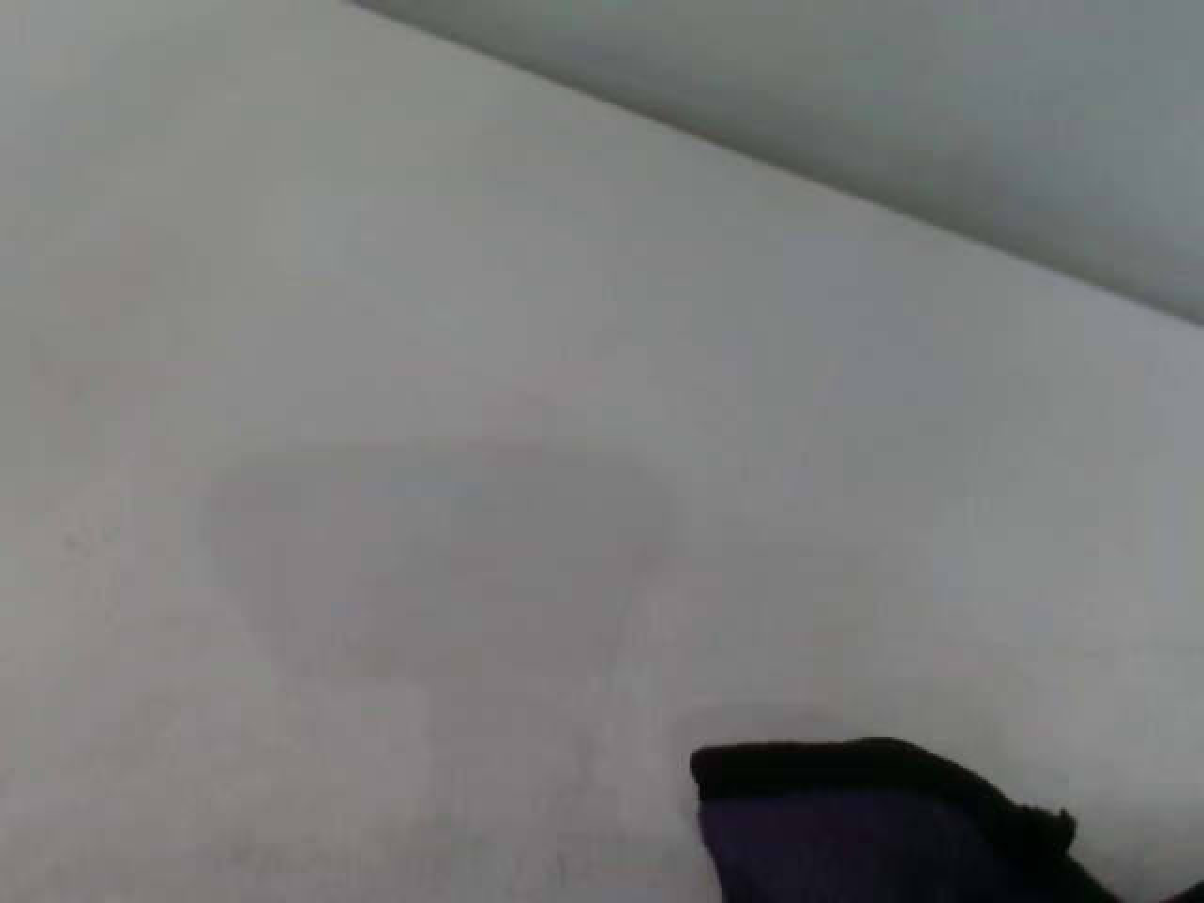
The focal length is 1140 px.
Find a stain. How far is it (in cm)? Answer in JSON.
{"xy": [433, 563], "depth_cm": 30.5}
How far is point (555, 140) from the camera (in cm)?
40.2
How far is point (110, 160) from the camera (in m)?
0.367
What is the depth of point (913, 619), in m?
0.320
